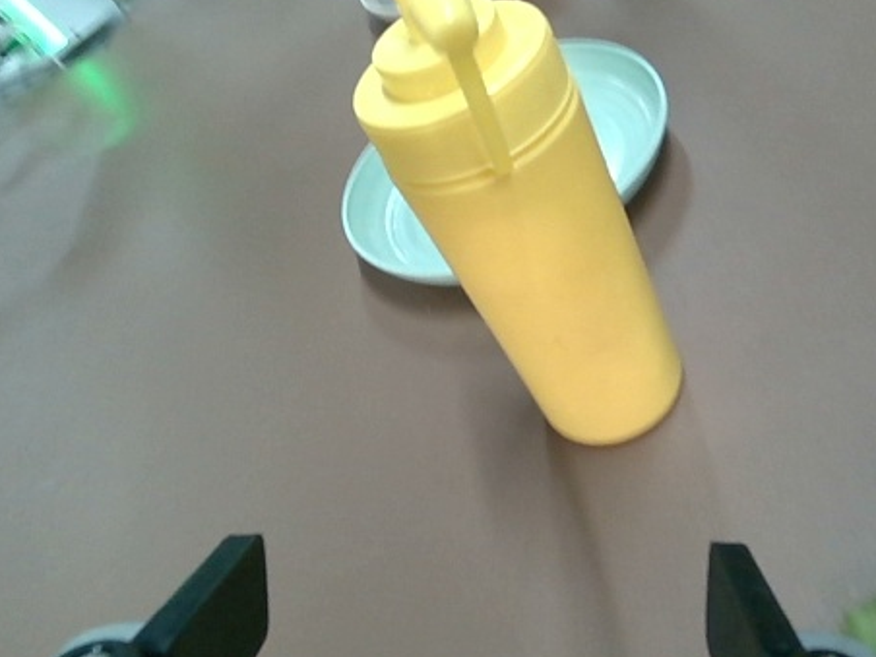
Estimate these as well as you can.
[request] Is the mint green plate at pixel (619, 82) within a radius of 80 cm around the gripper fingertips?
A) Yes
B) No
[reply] A
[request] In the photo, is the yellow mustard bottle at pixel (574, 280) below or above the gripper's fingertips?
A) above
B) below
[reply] A
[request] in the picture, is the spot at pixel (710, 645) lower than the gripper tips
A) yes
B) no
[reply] A
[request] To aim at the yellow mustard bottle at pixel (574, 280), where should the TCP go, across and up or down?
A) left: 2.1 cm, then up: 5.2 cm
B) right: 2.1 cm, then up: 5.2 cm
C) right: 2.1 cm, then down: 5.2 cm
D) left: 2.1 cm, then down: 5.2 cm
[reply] B
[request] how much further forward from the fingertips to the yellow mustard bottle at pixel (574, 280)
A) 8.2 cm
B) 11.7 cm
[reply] A
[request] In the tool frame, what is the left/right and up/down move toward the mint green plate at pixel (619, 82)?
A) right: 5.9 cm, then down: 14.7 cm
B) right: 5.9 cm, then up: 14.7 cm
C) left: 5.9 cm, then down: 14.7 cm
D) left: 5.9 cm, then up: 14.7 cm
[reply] B
